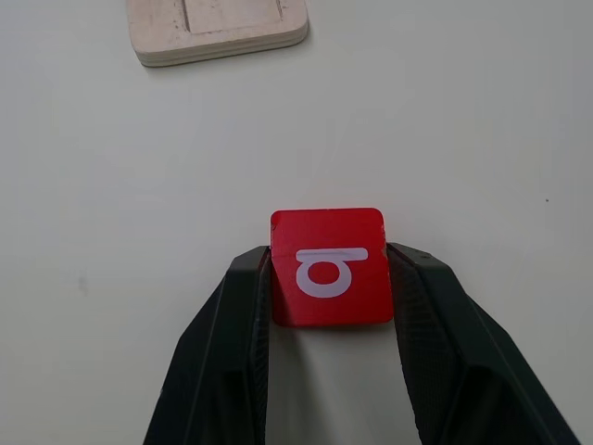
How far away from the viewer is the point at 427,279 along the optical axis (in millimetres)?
72

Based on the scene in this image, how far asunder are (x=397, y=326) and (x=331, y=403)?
0.099 feet

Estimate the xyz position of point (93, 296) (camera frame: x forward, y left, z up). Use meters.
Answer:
(0.109, 0.060, -0.022)

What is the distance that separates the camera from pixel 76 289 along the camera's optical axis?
0.109 metres

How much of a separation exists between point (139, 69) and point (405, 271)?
0.116m

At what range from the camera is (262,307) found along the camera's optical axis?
75 millimetres

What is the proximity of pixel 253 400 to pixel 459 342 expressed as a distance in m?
0.036

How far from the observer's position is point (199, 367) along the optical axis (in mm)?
60

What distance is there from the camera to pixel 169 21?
0.126m

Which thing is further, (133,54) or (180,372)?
(133,54)

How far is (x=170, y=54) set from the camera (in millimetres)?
126

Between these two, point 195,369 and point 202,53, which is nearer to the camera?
point 195,369

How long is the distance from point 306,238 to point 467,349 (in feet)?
0.155

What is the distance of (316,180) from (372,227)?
0.032 meters

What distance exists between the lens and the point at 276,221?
0.098m

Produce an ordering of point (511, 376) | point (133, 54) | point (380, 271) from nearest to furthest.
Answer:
point (511, 376) < point (380, 271) < point (133, 54)

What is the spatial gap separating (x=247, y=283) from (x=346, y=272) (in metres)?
0.031

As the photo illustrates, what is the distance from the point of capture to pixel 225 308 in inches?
2.70

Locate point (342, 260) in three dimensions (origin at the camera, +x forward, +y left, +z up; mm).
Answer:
(95, -13, -10)

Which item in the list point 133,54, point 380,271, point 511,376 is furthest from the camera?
point 133,54

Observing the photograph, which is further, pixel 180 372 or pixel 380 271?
pixel 380 271

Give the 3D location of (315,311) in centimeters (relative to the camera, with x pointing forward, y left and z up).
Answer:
(9.2, -0.6, -2.2)

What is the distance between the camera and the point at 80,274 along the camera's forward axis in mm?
111
